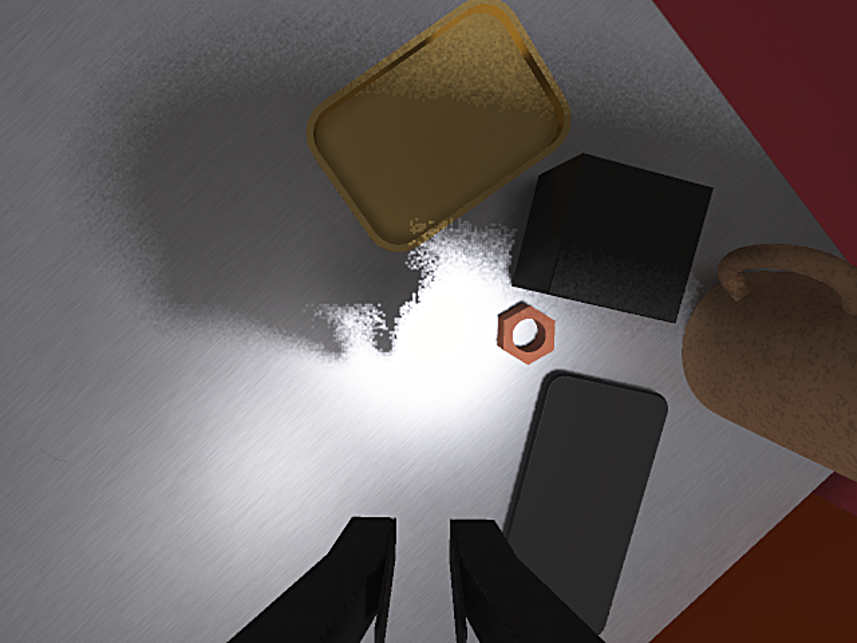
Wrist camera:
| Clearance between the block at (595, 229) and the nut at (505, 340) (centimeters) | 0.7 |
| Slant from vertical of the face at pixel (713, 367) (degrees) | 1 |
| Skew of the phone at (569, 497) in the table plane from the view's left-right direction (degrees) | 77 |
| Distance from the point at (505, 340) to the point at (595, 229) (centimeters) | 7.2 |
